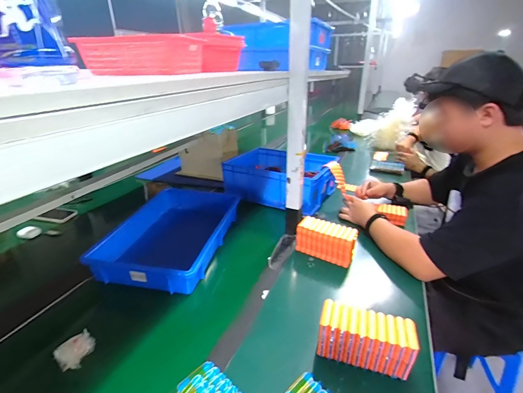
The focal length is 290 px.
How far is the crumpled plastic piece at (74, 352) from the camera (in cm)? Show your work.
Edges: (58, 364), (95, 339)
True size ≈ 8.4 cm
Size in pixels = √((95 − 58)² + (364 − 339)²) = 45 px
Depth = focal length × true size ÷ size in pixels = 290 × 8.4 ÷ 45 = 54.1 cm
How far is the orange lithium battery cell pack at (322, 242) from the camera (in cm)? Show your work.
Edges: (296, 233), (354, 249)
True size ≈ 17.4 cm
Size in pixels = √((354 − 296)² + (249 − 233)²) = 60 px
Depth = focal length × true size ÷ size in pixels = 290 × 17.4 ÷ 60 = 84.1 cm
